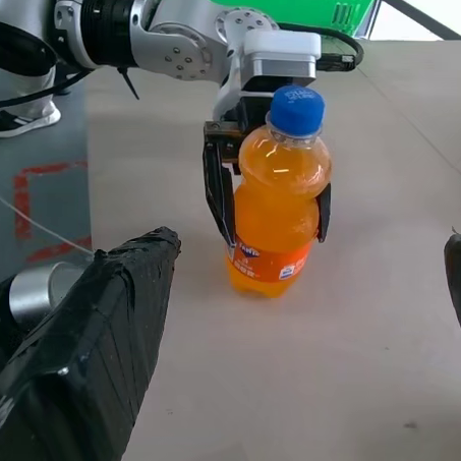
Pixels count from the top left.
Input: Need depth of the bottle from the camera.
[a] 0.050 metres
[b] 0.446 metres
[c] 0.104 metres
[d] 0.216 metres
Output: [d]
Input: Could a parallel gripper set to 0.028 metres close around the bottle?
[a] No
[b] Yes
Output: [a]
